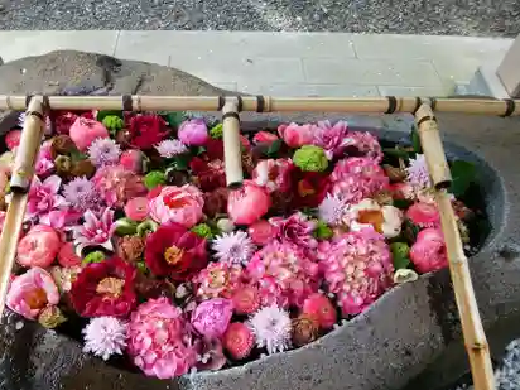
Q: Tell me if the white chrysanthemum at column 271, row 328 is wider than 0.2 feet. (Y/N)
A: Y
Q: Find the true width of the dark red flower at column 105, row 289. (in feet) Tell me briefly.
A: Something like 0.4 feet.
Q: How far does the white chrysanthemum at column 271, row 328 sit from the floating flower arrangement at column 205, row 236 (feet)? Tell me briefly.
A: Roughly 0.8 feet.
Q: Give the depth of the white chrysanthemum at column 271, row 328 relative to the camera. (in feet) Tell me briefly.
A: Its depth is about 5.5 feet.
